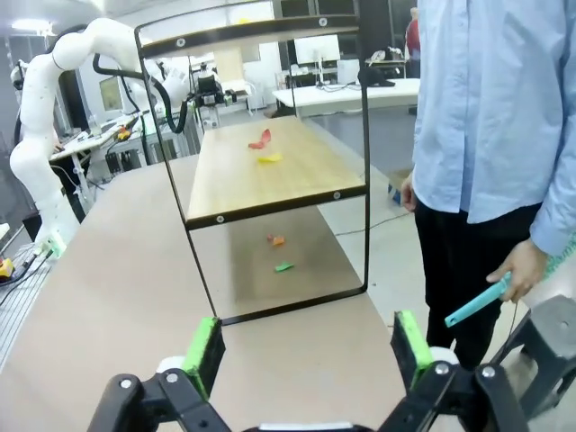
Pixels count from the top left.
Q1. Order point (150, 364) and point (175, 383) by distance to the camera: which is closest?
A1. point (175, 383)

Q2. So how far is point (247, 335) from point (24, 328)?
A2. ~18.3 inches

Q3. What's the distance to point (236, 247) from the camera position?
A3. ~22.7 inches

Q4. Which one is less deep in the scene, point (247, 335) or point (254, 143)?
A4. point (247, 335)

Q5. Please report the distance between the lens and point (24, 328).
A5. ~18.8 inches

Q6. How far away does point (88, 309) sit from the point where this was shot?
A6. ~19.8 inches

